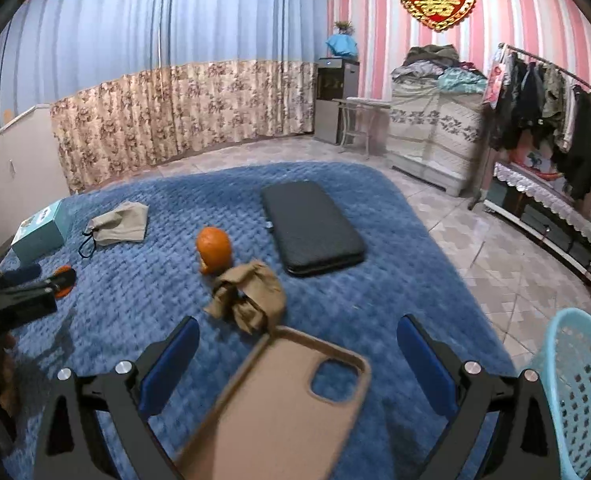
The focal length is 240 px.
extra depth of the point at (207, 150) over the point at (223, 65): 0.45 m
more distant: the point at (235, 361) or the point at (428, 248): the point at (428, 248)
depth margin the point at (406, 50) over the point at (246, 293): 1.54 m
3D dist the point at (428, 248) to the point at (295, 124): 2.85 m
the point at (295, 124) depth: 2.72 m
